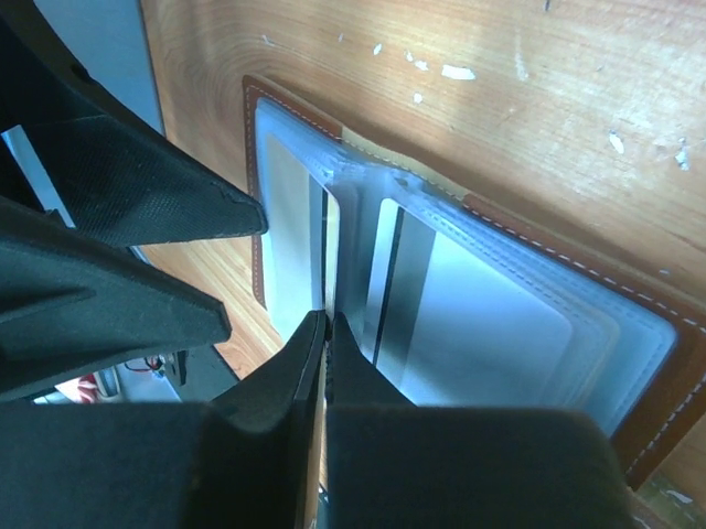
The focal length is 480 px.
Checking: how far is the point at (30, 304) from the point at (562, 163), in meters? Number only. 0.129
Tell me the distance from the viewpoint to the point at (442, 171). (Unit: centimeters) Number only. 11.9
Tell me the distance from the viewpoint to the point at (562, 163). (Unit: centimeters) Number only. 9.5
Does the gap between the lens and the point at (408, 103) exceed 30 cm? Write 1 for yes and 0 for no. 0
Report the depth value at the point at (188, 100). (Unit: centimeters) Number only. 21.9
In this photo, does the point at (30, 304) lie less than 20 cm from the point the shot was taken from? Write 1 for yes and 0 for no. 1
